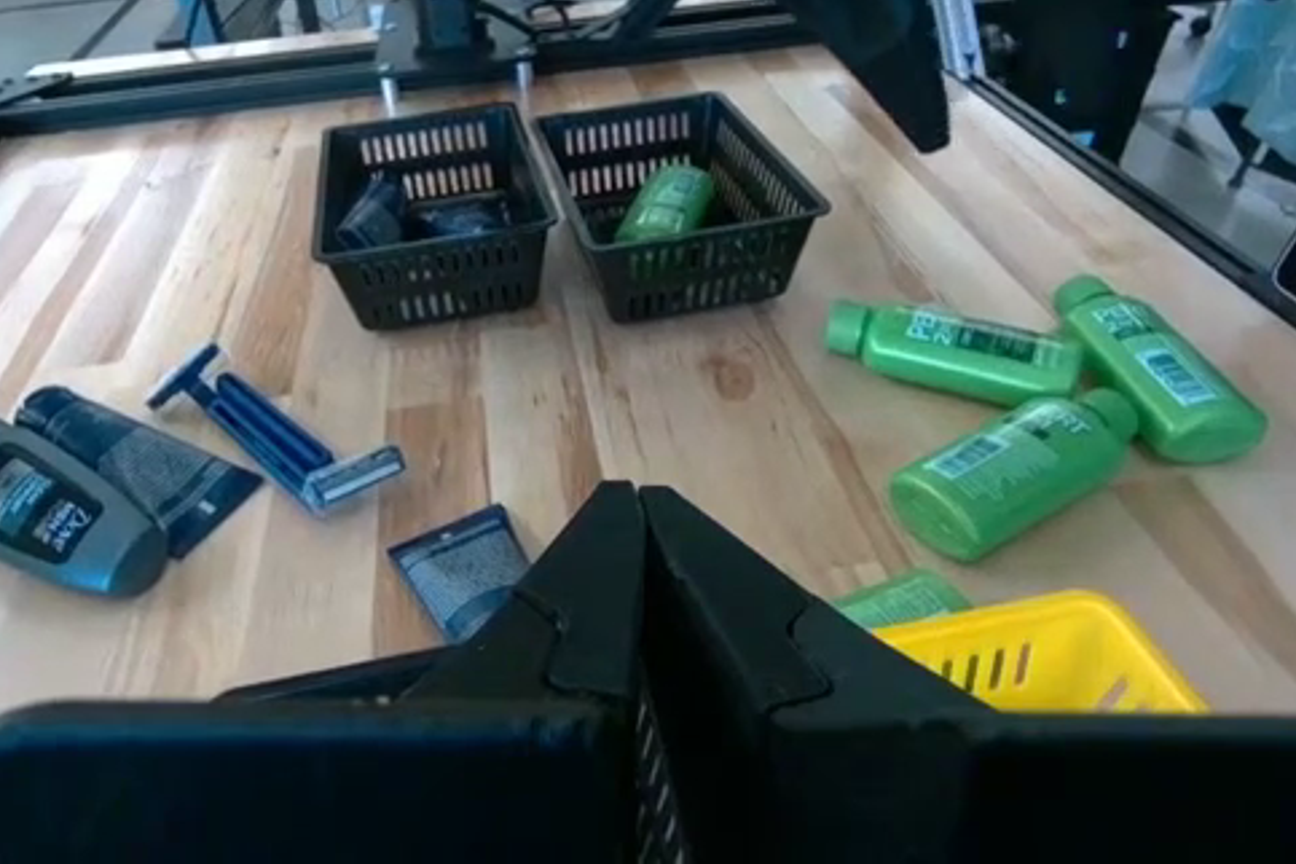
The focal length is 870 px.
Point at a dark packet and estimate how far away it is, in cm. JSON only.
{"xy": [457, 564], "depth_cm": 29.6}
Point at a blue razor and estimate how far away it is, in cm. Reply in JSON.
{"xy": [269, 430], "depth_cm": 36.3}
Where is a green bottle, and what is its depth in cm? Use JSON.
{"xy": [664, 199], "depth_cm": 45.9}
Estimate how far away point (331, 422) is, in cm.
38.0
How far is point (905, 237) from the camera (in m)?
0.464
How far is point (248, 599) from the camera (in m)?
0.307
